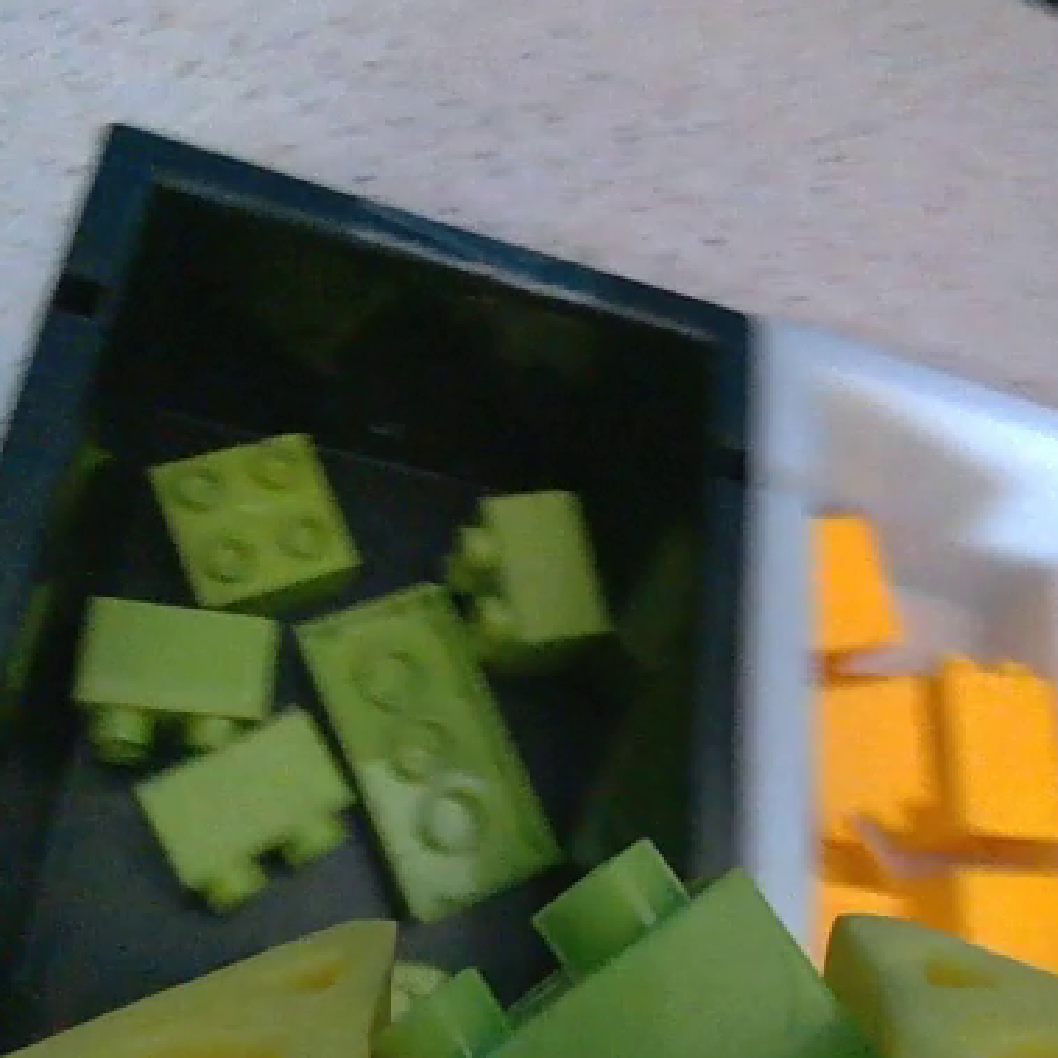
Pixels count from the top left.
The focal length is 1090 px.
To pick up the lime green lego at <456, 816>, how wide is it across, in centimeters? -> 3.2 cm.
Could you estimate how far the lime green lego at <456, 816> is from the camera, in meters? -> 0.223 m.
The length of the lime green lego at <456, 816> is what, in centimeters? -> 6.6 cm.
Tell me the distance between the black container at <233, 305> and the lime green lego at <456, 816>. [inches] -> 4.3 in.
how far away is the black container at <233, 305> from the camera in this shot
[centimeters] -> 20.4 cm.
